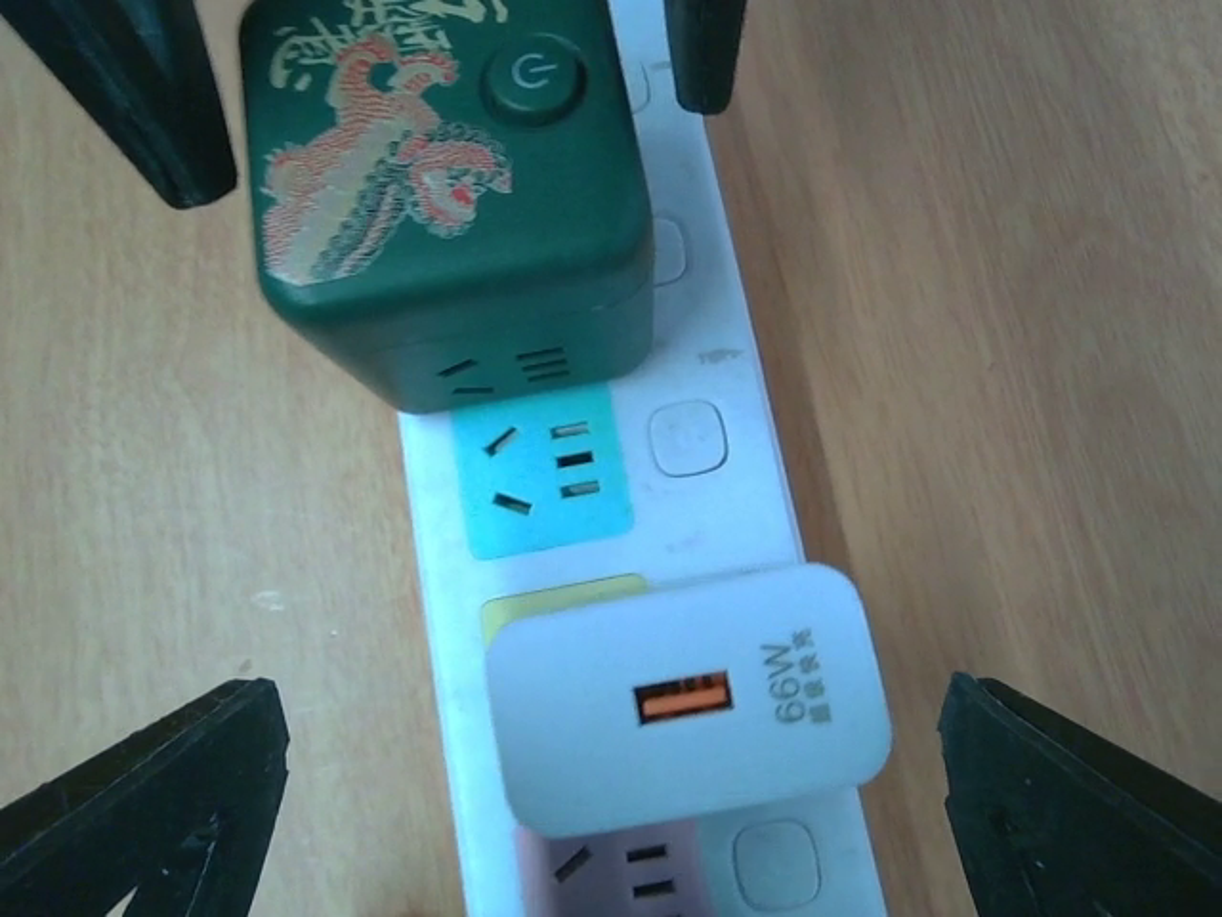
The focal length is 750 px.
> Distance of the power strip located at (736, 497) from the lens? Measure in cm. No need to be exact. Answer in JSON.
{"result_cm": 15}
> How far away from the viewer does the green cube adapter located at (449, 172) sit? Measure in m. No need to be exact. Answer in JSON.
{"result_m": 0.10}
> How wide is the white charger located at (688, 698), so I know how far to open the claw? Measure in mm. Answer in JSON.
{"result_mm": 28}
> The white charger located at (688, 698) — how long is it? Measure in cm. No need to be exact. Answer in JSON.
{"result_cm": 5}
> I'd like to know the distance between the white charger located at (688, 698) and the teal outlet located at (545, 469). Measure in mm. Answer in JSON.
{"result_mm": 68}
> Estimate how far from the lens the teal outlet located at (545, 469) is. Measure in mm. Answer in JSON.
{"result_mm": 154}
